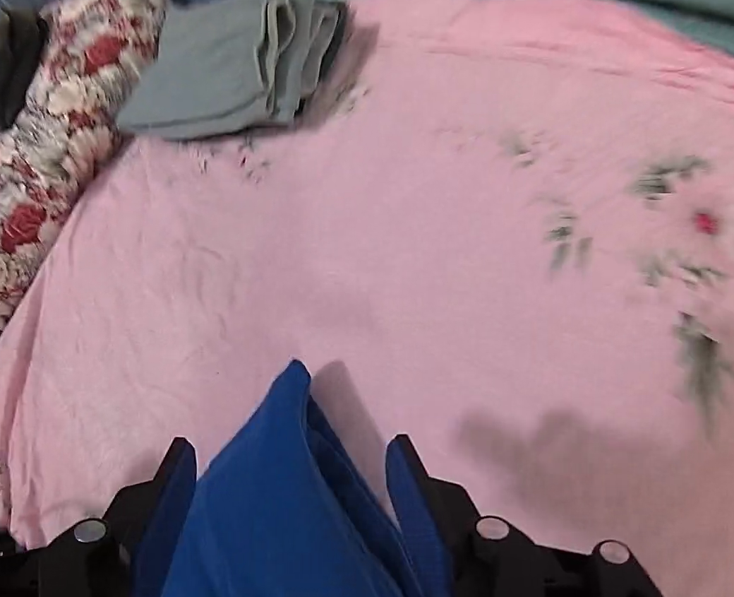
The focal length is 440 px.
Q: How far does the pants seen at (286, 582) lie from the point of view of this shot? A rough figure will do.
A: 150 mm
Q: What's the camera's distance to point (233, 171)? A rough figure will do.
A: 392 mm
Q: Work out how far the floral quilt seen at (11, 193) is from the camera's viewpoint. A rough figure will do.
A: 429 mm
Q: The folded grey garment seen at (243, 66) closer than 210 mm to the lens? (Y/N)
A: N
Q: Where along the depth axis is point (593, 61), counting from the camera? A rough figure will do.
A: 289 mm
Q: From where this photo was taken, how far away is point (525, 376)? A rough figure will do.
A: 219 mm
Q: What's the 3D distance the folded grey garment seen at (243, 66) to the pants seen at (286, 582)? A rough figure will do.
A: 375 mm
Q: Say whether point (149, 359) is located less than 200 mm from the camera that shot this. (Y/N)
A: N
